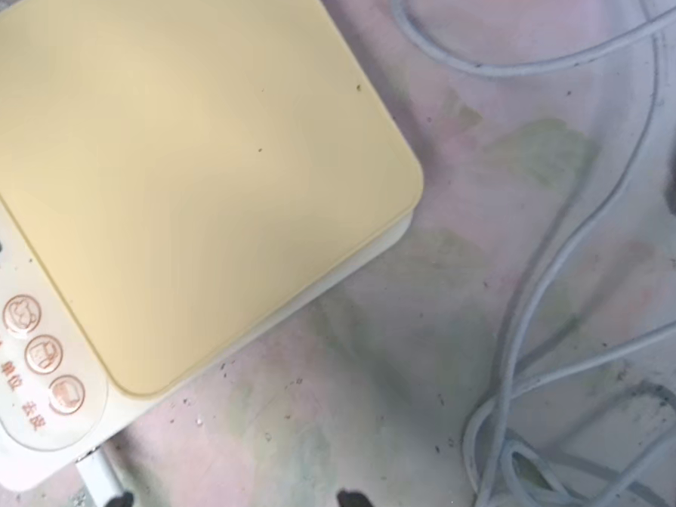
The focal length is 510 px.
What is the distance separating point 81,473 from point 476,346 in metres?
0.17

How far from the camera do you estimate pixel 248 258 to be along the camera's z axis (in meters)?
0.17

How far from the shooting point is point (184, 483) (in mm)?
191

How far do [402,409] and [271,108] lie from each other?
0.411 ft

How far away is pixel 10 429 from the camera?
0.15 m

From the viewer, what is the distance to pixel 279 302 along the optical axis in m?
0.17

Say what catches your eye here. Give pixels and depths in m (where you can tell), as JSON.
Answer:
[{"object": "thin white cable", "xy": [102, 475]}, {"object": "matte pale-yellow square platform", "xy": [174, 139], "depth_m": 0.160}]

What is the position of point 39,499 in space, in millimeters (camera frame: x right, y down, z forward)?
(-110, 85, 174)

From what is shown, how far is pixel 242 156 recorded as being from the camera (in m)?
0.17

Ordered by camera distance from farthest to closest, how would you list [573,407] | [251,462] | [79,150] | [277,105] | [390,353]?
[573,407] > [390,353] > [251,462] > [277,105] > [79,150]

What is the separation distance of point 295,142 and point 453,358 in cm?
11.2

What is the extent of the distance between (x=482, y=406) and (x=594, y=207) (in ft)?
0.32

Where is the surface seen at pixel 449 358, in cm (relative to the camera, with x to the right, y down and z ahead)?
(4.2, 4.0, 22.9)

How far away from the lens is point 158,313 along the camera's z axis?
0.515ft

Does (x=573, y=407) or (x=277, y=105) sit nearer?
(x=277, y=105)

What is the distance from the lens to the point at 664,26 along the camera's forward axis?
256 millimetres

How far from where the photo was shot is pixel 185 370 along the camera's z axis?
0.16 meters

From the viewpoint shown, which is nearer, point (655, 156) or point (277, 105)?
point (277, 105)
